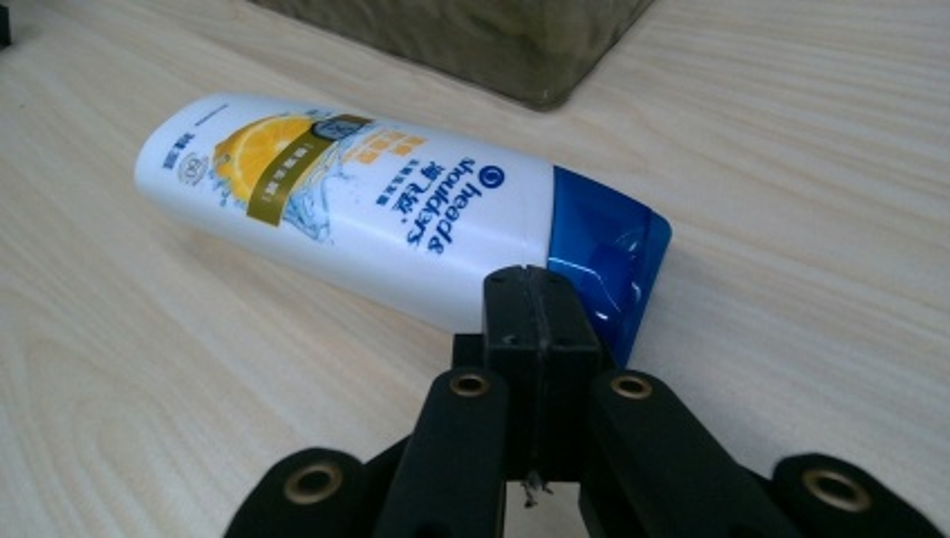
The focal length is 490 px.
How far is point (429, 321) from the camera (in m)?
0.138
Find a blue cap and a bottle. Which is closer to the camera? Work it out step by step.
Blue cap: pixel (612, 234), depth ≈ 9.6 cm
Bottle: pixel (393, 207), depth ≈ 12.9 cm
Comparison: 9.6 < 12.9
Closer to the camera: blue cap
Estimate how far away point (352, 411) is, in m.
0.138
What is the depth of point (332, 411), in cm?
13.9
